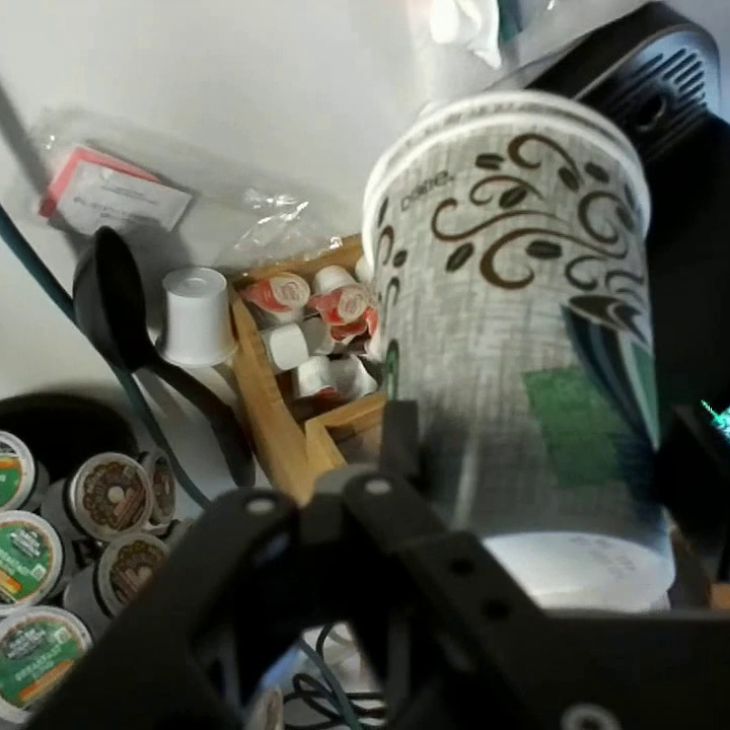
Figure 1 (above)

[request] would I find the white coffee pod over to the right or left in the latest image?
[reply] left
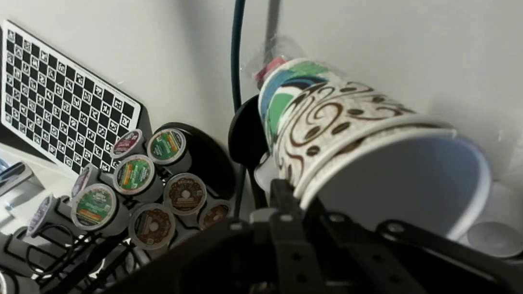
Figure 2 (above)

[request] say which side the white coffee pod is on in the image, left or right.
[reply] left
